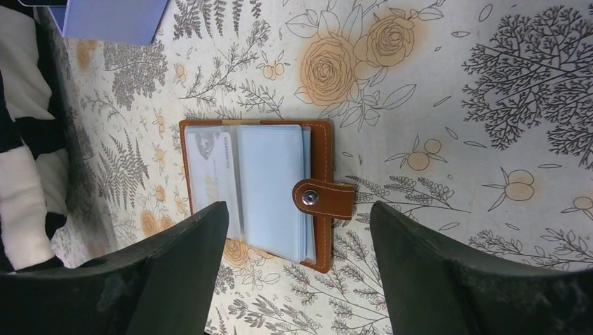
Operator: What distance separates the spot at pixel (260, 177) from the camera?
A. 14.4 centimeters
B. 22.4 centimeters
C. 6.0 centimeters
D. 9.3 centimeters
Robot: B.
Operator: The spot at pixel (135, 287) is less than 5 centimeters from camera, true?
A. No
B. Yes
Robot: A.
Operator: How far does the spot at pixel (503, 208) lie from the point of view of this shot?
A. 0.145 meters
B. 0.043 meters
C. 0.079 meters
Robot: A.
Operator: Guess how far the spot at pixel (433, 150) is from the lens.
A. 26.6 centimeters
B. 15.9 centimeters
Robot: B.
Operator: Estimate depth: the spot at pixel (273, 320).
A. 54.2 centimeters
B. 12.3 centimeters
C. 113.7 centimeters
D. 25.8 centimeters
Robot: D.
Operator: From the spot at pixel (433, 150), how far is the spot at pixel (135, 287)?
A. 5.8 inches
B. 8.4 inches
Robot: A.
